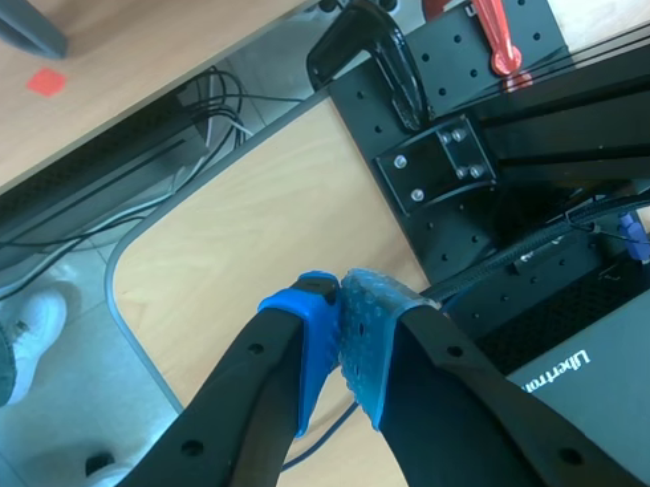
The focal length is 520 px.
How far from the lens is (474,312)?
0.458 metres

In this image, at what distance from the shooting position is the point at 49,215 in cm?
60.8

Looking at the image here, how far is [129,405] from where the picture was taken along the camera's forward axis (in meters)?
1.162

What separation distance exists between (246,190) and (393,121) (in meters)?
0.130

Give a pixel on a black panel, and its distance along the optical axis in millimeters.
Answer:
(537, 29), 441 millimeters

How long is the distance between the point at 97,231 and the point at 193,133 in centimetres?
54.6

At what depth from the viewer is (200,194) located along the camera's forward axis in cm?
41.5

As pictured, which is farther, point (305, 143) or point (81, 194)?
point (81, 194)

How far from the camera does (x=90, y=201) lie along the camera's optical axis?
2.213ft

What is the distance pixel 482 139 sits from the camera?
1.235 ft

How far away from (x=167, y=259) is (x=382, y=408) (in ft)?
1.094

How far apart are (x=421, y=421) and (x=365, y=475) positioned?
416 millimetres

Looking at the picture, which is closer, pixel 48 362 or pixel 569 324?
pixel 569 324

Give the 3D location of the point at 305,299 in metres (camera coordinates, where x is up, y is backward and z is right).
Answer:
(-0.012, -0.112, -0.004)

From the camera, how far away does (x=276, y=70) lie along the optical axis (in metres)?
1.110

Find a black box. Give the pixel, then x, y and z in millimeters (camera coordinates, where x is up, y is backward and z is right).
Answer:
[606, 385], at (-109, -404, 216)

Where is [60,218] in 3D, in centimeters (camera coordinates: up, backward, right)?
(3.3, -65.1, -34.0)

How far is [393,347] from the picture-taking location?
4.24 inches

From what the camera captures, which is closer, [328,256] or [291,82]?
[328,256]
